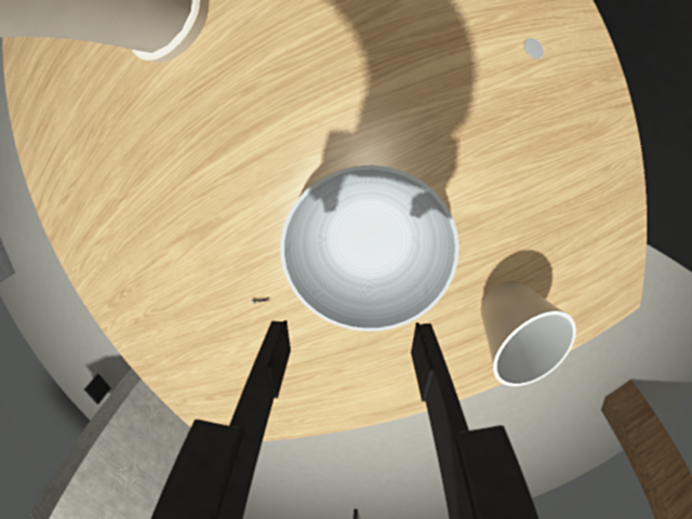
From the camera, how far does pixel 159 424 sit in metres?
1.078

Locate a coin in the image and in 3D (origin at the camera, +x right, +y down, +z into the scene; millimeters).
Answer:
(533, 49), at (169, -189, 164)

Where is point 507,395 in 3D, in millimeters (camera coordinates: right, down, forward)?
(921, 773, 1302)

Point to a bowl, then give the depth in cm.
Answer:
(369,248), 25.3 cm

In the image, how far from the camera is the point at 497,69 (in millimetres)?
181

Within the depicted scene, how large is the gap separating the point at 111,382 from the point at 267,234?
8.476 feet

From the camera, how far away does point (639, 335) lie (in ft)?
3.615

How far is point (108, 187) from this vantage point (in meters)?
0.249

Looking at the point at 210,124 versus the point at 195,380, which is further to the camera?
the point at 195,380

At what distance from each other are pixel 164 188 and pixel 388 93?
0.773ft

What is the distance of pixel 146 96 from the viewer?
20.6 centimetres

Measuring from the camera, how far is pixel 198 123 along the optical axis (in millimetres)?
219

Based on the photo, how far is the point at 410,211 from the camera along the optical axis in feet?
0.755

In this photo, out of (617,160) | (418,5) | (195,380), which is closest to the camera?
(418,5)

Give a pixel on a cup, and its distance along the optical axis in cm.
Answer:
[532, 341], 24.4 cm

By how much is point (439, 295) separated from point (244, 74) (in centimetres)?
25.4

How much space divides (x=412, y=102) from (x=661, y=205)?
1.688 feet

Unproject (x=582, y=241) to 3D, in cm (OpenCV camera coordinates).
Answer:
(25.9, -2.0, 23.4)

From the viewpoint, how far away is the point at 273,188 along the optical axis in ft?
0.791

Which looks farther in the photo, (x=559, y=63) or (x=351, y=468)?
(x=351, y=468)
